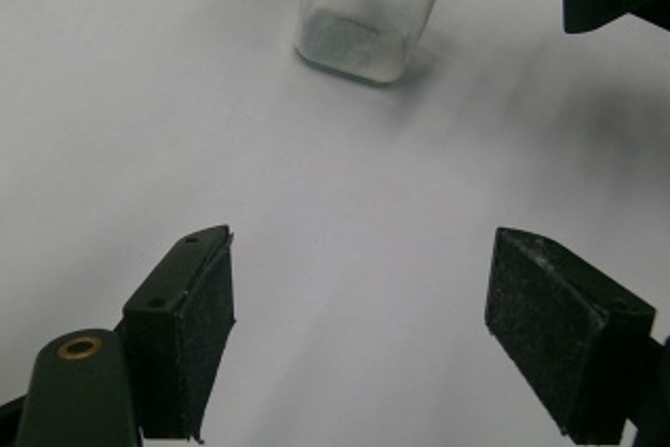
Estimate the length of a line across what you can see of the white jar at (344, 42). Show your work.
Real size ≈ 7.1 cm
Endpoints: (298, 42), (416, 42)
Apparent size = 416 − 298 = 118 px
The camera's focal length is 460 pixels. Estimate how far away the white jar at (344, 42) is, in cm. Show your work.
Depth = focal length × real size ÷ apparent size = 460 × 7.1 ÷ 118 = 27.7 cm
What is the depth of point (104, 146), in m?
0.228
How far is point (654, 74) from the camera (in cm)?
35.0
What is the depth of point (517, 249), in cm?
9.5
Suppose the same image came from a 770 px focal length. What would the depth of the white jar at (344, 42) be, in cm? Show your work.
Depth = focal length × real size ÷ apparent size = 770 × 7.1 ÷ 118 = 46.3 cm
